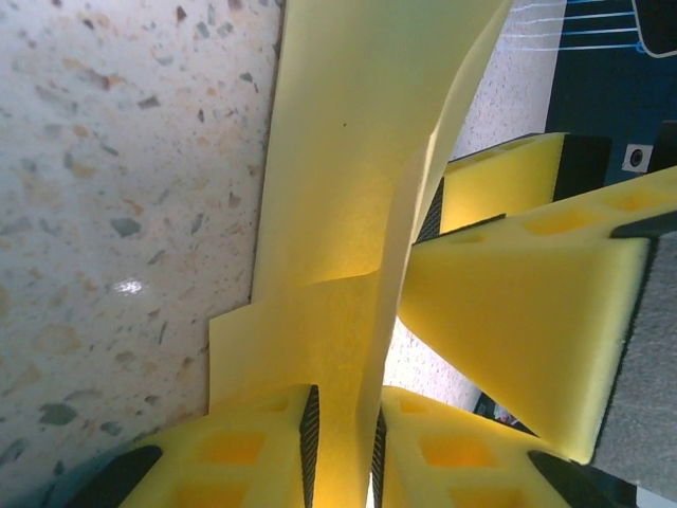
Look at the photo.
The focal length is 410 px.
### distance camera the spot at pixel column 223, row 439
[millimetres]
Approximately 68 millimetres.

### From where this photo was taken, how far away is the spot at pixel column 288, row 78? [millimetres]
Somewhere near 77 millimetres.

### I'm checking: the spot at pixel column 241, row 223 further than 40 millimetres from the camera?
Yes.

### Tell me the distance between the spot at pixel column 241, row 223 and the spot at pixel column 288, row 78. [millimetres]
Approximately 29 millimetres.

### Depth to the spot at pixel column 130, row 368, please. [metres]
Somewhere near 0.063 metres.

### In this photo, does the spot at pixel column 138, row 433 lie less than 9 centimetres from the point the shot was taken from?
Yes.

